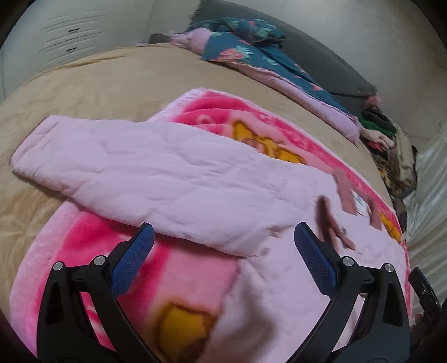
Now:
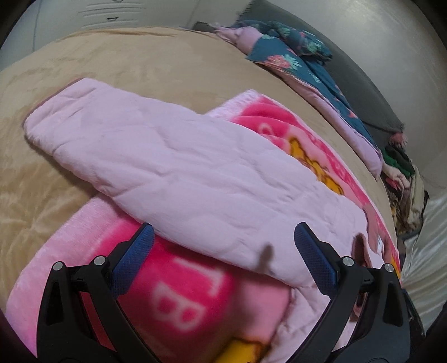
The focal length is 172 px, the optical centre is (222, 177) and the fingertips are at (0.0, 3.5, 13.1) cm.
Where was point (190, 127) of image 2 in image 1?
[126, 134]
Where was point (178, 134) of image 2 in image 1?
[114, 142]
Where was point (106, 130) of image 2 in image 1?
[66, 151]
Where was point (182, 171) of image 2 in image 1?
[113, 166]
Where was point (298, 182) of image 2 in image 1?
[226, 157]
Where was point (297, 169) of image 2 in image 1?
[225, 146]
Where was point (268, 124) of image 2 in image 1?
[207, 114]
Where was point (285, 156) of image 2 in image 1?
[214, 138]
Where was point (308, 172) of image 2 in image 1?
[242, 147]
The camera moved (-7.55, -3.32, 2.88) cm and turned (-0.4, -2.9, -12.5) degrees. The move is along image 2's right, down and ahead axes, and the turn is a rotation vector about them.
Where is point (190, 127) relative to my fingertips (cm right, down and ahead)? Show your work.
In image 1: (126, 134)
Lens distortion: too large to triangulate
Estimated depth ≈ 18.7 cm
Right of the camera ≈ -3.7 cm
Down from the camera ≈ -5.7 cm
From the fingertips = (right, down, depth) - fingertips = (-3.7, -5.7, 18.7) - (0.0, 3.5, 13.1) = (-3.7, -9.2, 5.6) cm
Between the fingers? no
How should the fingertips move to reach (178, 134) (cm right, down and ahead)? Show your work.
In image 1: (114, 142)
Lens distortion: too large to triangulate
Estimated depth ≈ 17.0 cm
Right of the camera ≈ -4.6 cm
Down from the camera ≈ -4.5 cm
From the fingertips = (right, down, depth) - fingertips = (-4.6, -4.5, 17.0) - (0.0, 3.5, 13.1) = (-4.6, -8.0, 3.9) cm
Between the fingers? no
